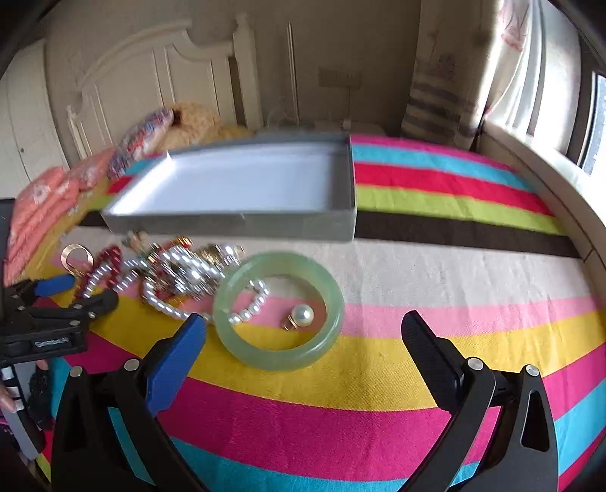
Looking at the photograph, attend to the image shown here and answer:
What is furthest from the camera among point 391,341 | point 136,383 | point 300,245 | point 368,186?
point 368,186

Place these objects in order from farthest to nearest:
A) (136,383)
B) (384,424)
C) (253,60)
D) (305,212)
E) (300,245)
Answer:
1. (253,60)
2. (300,245)
3. (305,212)
4. (384,424)
5. (136,383)

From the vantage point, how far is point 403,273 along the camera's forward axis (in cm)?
16.4

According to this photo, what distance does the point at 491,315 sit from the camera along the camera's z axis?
0.129 m

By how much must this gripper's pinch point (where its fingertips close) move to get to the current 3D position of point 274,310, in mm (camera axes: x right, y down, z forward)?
(-21, 3, 21)

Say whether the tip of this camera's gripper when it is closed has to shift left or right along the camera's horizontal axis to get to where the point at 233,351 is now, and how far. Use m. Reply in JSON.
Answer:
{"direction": "left", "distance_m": 0.039}

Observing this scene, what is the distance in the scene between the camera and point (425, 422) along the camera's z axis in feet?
0.298

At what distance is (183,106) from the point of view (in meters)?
0.818

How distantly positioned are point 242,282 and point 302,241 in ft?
0.211

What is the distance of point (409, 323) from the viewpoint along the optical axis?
0.100 m

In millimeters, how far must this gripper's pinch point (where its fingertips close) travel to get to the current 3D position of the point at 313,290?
32

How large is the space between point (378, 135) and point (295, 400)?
2.838 ft

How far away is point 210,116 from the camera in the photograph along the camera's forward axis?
86.0cm

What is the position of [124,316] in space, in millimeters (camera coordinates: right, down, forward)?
(-150, 56, 147)

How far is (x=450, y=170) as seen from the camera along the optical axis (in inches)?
10.93

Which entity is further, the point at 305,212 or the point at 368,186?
the point at 368,186

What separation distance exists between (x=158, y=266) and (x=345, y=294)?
139mm

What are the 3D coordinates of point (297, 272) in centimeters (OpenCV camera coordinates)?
(-0.5, 1.4, 15.4)

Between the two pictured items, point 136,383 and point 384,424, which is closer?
point 136,383

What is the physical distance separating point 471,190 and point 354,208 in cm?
20.3

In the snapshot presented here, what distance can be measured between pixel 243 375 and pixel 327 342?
54 millimetres

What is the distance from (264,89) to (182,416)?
110.1 centimetres

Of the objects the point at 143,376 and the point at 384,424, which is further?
the point at 384,424

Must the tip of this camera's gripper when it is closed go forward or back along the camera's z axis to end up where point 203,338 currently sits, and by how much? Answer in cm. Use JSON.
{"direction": "back", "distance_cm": 2.8}

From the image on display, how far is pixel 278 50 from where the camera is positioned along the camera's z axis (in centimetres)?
70.7

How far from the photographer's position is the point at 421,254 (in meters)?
0.175

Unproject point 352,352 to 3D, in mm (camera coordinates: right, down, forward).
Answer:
(28, 60, 127)
